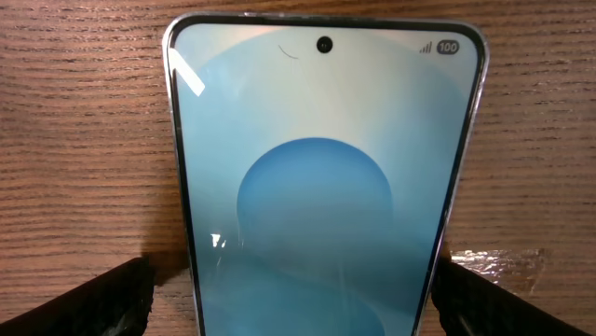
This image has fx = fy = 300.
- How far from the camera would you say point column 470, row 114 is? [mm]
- 72mm
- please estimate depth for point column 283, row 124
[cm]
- 7.3cm
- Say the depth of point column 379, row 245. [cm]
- 8.4cm
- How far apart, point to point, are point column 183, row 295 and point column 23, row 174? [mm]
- 60mm
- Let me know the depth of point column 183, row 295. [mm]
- 103mm
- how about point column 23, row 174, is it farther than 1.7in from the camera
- yes
